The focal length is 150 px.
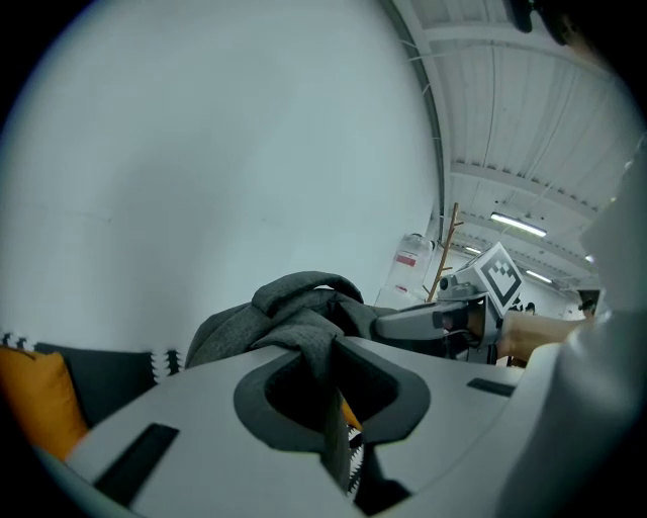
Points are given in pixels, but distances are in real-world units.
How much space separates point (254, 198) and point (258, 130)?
17.8cm

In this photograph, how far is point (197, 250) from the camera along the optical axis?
0.921ft

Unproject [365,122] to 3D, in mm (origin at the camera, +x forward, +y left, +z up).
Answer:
(543, -180, 636)

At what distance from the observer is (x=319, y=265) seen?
23.96 inches

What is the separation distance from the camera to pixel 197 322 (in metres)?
0.308

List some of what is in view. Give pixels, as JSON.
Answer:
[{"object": "grey shoulder strap", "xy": [326, 364]}]

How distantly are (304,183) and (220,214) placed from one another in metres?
0.264

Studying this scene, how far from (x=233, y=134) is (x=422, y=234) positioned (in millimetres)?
2385

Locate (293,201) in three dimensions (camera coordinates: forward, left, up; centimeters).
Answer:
(43.8, 9.8, 18.1)

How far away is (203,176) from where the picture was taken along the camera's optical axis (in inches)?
9.72

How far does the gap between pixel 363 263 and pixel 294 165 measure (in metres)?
0.648

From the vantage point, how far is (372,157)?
655 millimetres

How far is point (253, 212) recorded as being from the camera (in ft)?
1.180

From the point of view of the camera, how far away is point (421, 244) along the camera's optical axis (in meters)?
1.142

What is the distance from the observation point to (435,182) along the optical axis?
1977 millimetres

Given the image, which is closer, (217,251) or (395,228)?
(217,251)

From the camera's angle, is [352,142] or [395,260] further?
[395,260]

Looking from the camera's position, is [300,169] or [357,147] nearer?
[300,169]
